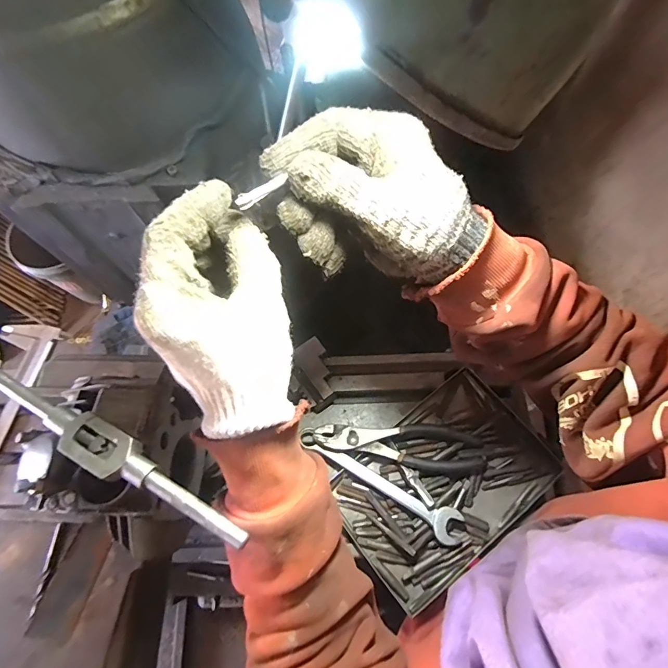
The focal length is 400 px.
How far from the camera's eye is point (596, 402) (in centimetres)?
32.0

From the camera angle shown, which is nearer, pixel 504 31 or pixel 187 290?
pixel 504 31

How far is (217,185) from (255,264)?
0.170 feet

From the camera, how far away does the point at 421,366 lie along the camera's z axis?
528 mm

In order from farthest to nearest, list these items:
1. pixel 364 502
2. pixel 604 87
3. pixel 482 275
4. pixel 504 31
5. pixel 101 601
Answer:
pixel 604 87 → pixel 364 502 → pixel 101 601 → pixel 482 275 → pixel 504 31

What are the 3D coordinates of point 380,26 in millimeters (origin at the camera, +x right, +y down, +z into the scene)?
(12, -81, 106)

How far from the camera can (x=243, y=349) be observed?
0.232 metres

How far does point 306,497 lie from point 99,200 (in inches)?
18.38

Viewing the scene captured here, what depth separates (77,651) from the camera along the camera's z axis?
1.025ft

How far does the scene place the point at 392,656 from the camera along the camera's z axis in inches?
10.74

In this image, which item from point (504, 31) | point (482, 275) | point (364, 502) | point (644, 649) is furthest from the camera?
point (364, 502)

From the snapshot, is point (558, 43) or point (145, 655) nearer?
point (558, 43)

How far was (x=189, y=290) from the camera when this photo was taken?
0.220 metres

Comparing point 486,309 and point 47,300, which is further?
point 47,300

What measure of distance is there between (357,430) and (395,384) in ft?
0.291

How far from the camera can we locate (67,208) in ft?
1.702

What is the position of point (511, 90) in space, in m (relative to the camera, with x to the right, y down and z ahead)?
(0.055, -0.075, 0.124)

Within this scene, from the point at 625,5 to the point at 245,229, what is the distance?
91.2 centimetres

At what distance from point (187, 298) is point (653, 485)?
33.4 cm

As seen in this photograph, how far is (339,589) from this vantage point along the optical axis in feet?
0.873

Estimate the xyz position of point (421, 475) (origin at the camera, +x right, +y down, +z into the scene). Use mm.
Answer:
(102, 164, 468)

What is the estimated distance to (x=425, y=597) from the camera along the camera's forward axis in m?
0.425

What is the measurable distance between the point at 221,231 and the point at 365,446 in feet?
1.028
